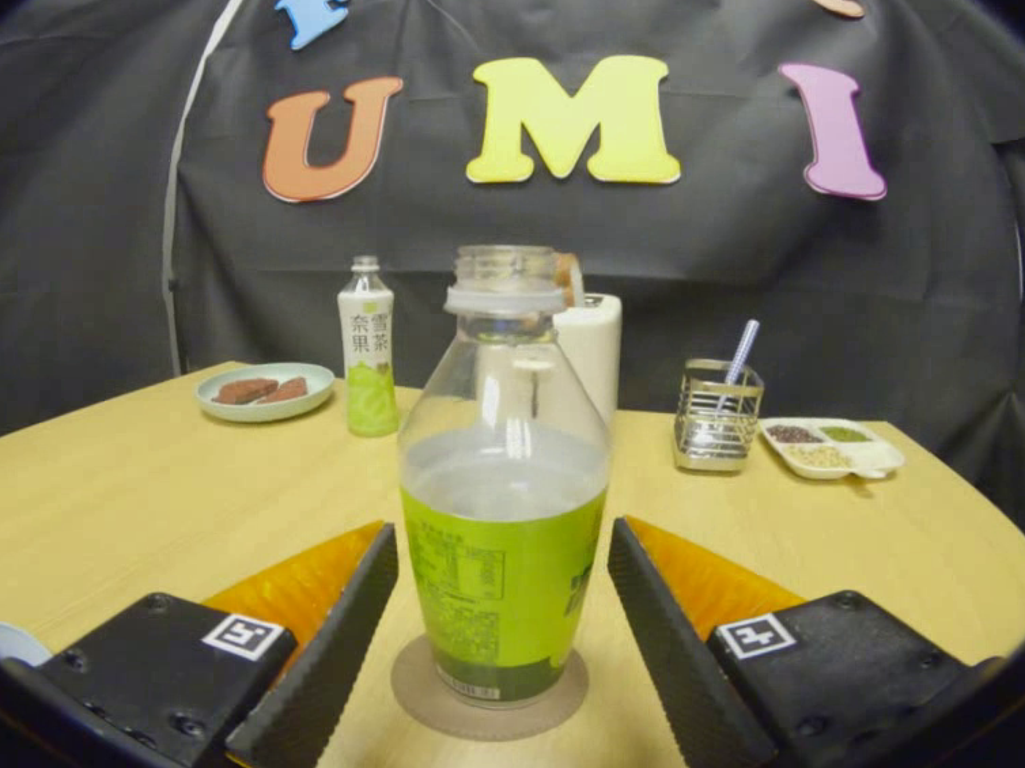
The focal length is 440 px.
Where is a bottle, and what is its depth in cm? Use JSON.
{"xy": [505, 443], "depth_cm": 11.1}
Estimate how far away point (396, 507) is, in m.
0.329
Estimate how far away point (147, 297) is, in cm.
74.2
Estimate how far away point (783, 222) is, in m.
0.532
